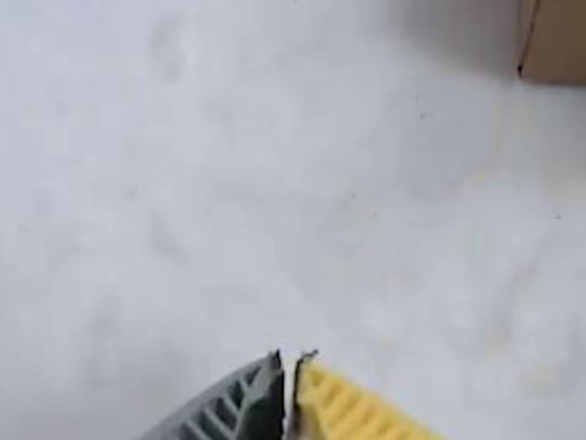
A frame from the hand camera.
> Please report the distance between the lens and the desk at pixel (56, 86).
224 millimeters
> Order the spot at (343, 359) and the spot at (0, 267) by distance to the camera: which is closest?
the spot at (343, 359)
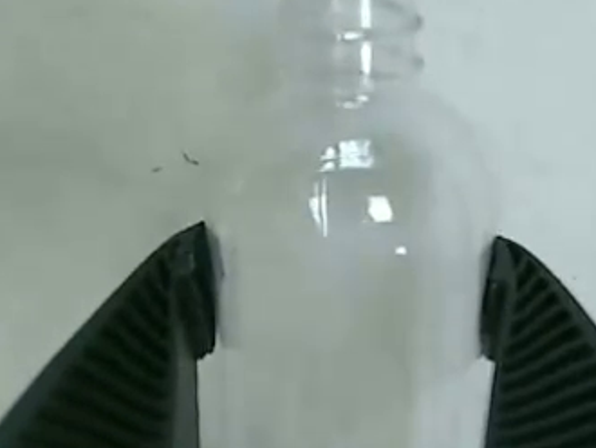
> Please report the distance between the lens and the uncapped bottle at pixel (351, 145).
140 millimeters
